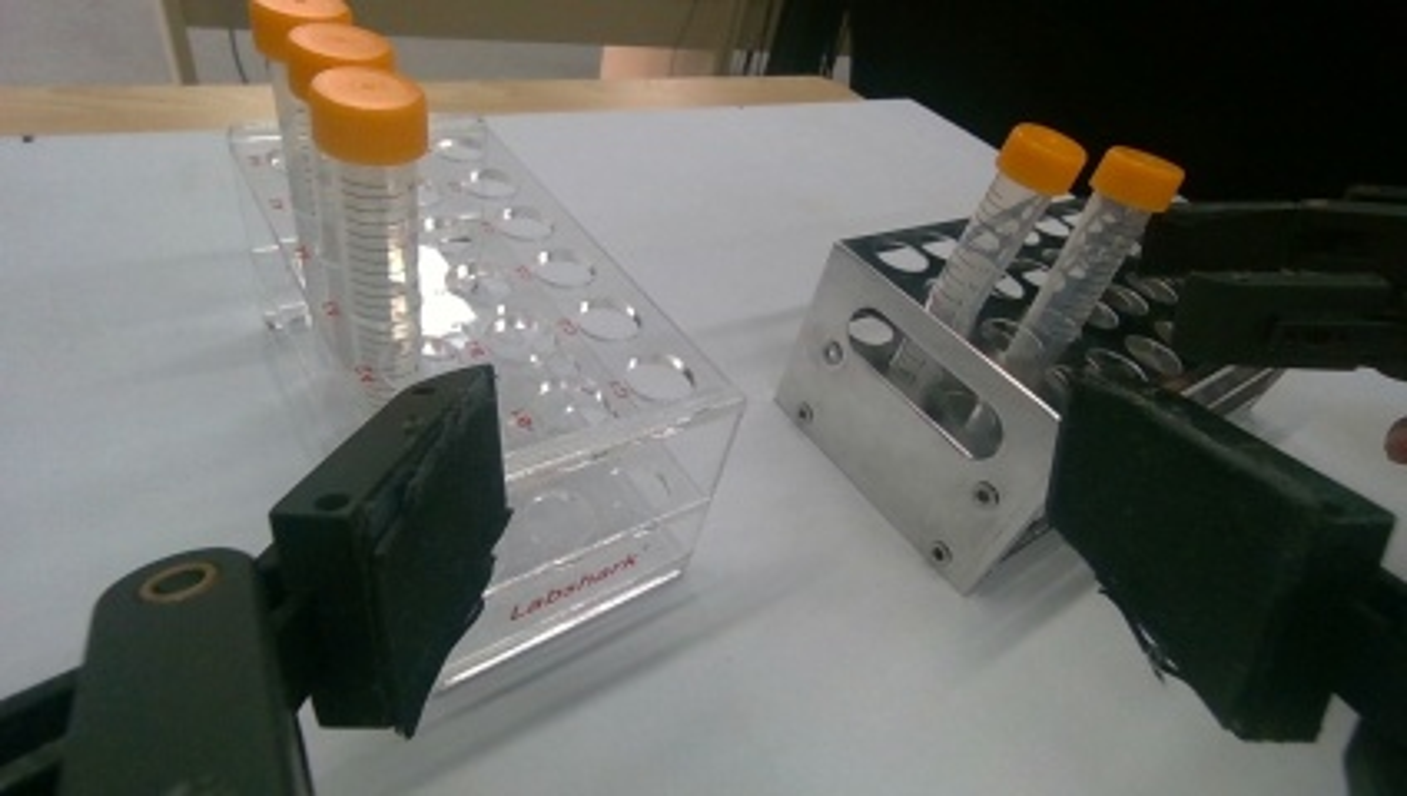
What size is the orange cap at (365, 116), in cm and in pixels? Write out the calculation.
True size ≈ 2.0 cm
Opposite edges: (310, 116), (426, 116)
Size in pixels = 426 - 310 = 116 px
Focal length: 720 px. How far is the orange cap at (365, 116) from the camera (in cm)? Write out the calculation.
Distance from the camera = focal length × true size / size in pixels = 720 × 2.0 / 116 = 12.4 cm
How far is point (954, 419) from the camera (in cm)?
22.7
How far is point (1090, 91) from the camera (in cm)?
107.4
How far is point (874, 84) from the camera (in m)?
1.451
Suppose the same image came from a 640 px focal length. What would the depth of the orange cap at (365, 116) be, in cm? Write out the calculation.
Distance from the camera = focal length × true size / size in pixels = 640 × 2.0 / 116 = 11.0 cm
